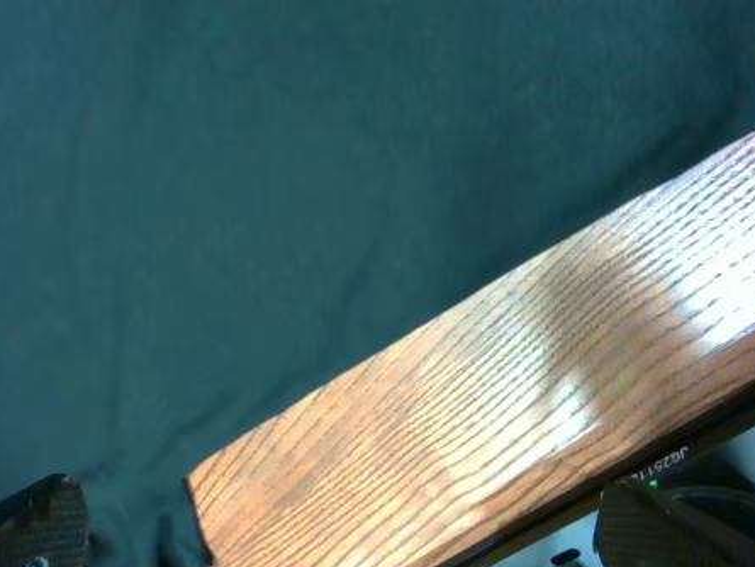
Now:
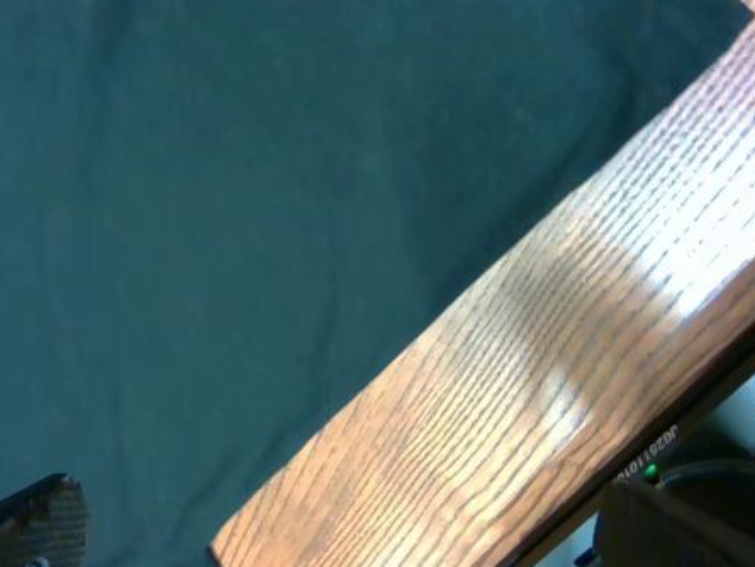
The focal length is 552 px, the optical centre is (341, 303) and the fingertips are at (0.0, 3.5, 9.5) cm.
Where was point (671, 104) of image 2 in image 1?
out of view
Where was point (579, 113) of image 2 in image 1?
[672, 114]
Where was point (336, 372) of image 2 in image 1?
[356, 330]
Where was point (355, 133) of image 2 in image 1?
[433, 89]
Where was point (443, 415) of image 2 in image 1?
[452, 393]
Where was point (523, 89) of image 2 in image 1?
[619, 76]
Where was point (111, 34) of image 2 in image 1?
out of view
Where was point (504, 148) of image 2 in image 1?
[583, 136]
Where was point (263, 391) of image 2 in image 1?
[276, 335]
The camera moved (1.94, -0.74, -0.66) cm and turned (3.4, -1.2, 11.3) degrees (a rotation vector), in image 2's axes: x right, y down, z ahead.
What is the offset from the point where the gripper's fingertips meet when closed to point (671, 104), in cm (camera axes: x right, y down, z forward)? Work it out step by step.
Same point in image 1: out of view, so can't triangulate
Depth by eye ≈ 19.9 cm
Right of the camera ≈ 12.0 cm
Down from the camera ≈ -7.3 cm
From the fingertips = (right, down, depth) - fingertips = (12.0, -7.3, 19.9) - (0.0, 3.5, 9.5) = (12.0, -10.8, 10.4) cm
Is that point where the fingertips would close? no
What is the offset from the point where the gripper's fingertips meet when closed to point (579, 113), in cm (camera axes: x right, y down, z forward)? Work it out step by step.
Same point in image 1: (672, 114)
Lens distortion: small
Corrected for the turn = (672, 114) rotated by (-3.4, 1.2, -11.3) degrees = (640, 87)
Disparity in x = 640 - 579 = 61 px
Pixels from centre = 640 - 341 = 299 px
Depth = (focal length * move right - pixels from centre * move ahead) / disparity = (552 * 1.94 - 299 * (-0.66)) / 61 = (1070.88 - (-197.34)) / 61 = 1268.22 / 61 = 20.8 cm
Right of the camera = (x - centre x) * depth / focal length = (579 - 341) * 20.8 / 552 = 9.0 cm
Down from the camera = (y - centre y) * depth / focal length = (113 - 303) * 20.8 / 552 = -7.2 cm
From the fingertips = (right, down, depth) - fingertips = (9.0, -7.2, 20.8) - (0.0, 3.5, 9.5) = (9.0, -10.7, 11.3) cm
Is that point where the fingertips would close? no
